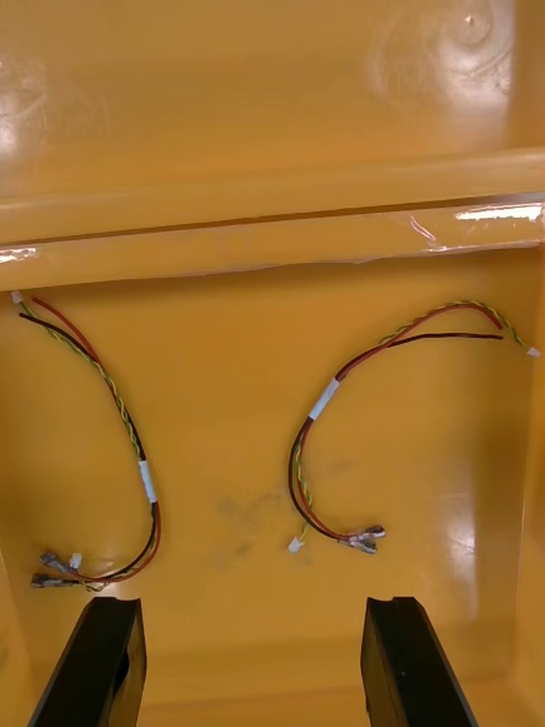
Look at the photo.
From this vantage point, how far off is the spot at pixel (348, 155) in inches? 9.1 inches
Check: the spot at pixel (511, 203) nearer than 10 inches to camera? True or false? True
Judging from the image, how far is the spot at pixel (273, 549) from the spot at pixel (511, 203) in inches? 8.4 inches
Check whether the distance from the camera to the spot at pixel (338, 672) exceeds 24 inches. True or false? False
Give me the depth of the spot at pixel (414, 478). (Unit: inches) 10.9 inches
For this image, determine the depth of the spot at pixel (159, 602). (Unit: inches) 11.3 inches
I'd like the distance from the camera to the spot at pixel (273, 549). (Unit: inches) 11.1 inches
